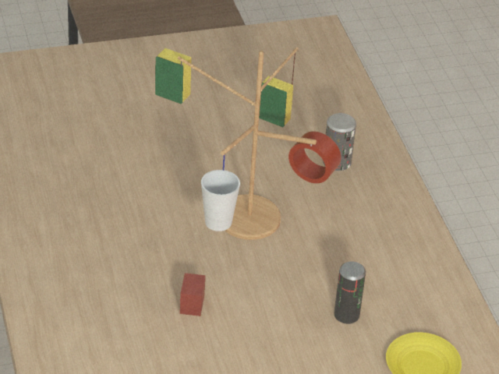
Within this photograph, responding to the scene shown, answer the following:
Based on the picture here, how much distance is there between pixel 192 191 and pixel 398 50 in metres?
1.69

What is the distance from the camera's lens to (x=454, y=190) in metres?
4.58

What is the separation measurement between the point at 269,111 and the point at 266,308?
17.59 inches

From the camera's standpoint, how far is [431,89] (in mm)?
4922

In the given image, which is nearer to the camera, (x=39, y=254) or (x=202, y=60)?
(x=39, y=254)

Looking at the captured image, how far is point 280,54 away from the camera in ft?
12.96

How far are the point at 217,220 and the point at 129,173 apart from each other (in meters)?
0.41

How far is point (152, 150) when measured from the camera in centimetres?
365.0

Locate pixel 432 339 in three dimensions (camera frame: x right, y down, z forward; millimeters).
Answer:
(367, 306, 3231)

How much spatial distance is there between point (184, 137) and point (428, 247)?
632mm

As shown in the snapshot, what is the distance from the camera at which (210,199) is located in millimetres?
3203

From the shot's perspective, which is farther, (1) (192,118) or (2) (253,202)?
(1) (192,118)

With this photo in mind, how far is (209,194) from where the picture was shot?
319.3 centimetres

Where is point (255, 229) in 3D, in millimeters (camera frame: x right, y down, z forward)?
(13, 91, 3451)

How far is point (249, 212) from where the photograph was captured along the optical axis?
3.48 metres

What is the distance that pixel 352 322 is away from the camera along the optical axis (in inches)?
128.66
